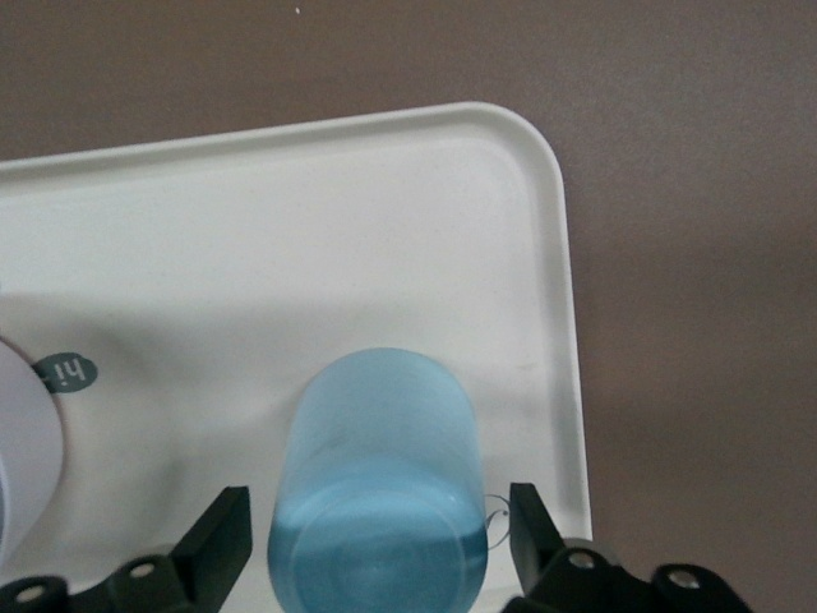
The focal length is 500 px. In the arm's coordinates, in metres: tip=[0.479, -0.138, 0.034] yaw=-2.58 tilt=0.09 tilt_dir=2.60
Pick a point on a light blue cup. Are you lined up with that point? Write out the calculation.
Light blue cup: at (378, 522)
Where the gripper would land: (381, 499)
Gap right in the picture ~ 0.002 m
Gap up in the picture ~ 0.020 m (measured in the arm's xy plane; from this camera angle, the point appears below the landing spot)
Picture right, in the arm's axes = (cos(yaw), sin(yaw)) = (cos(-2.58), sin(-2.58)) = (-0.846, -0.533)
Picture up, in the arm's axes = (-sin(yaw), cos(yaw)) = (0.533, -0.846)
Move = gap right * picture right + gap up * picture up = 0.002 * (-0.846, -0.533) + 0.020 * (0.533, -0.846) = (0.009, -0.018) m
Target = tip + move = (0.479, -0.138) + (0.009, -0.018) = (0.488, -0.156) m
Length of the move = sqrt(0.009**2 + (-0.018)**2) = 0.02012 m
Lined up (within 0.02 m)? 0.02012 >= 0.02, so no
